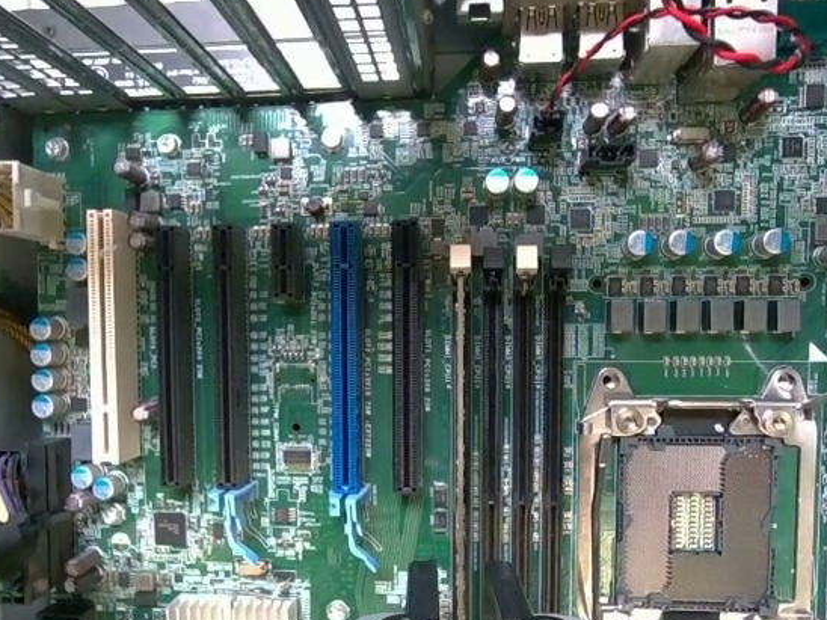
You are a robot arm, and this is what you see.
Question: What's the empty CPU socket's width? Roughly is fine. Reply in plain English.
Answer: Edge to edge, the empty CPU socket spans 2 inches.

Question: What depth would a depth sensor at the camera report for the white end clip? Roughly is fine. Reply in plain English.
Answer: Along the camera's viewing axis, the white end clip is 7 inches out.

